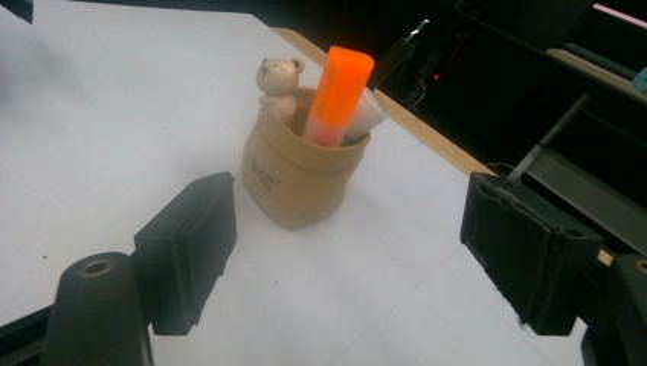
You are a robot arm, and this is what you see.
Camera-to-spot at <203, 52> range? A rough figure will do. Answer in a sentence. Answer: Its depth is about 16 inches.
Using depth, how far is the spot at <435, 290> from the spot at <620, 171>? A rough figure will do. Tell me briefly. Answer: Estimated: 60 inches.
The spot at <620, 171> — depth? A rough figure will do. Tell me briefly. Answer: 51 inches, roughly.
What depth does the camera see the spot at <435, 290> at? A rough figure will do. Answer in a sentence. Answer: The spot at <435, 290> sits about 9 inches away.
